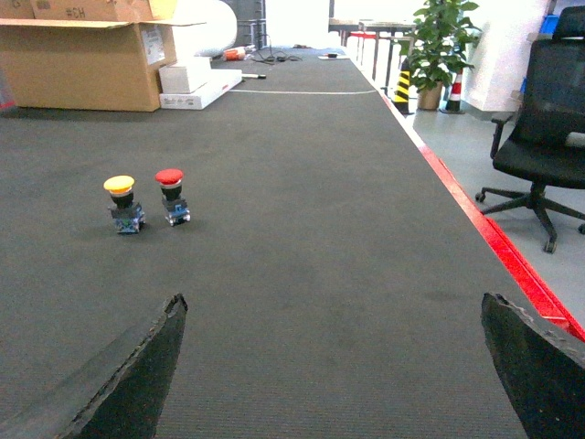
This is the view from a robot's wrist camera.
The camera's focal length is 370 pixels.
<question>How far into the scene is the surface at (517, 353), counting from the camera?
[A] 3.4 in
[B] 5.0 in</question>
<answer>A</answer>
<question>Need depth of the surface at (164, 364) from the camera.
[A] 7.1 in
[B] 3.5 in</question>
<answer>B</answer>
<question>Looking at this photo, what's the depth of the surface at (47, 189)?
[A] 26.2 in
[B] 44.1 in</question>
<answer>A</answer>
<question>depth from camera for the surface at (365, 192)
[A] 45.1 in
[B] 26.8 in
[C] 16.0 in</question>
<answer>B</answer>
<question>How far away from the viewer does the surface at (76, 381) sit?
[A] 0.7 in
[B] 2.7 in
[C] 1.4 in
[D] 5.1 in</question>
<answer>B</answer>
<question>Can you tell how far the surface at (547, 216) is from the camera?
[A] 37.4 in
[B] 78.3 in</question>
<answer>B</answer>
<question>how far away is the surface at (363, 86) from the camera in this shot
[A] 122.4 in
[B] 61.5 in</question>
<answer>B</answer>
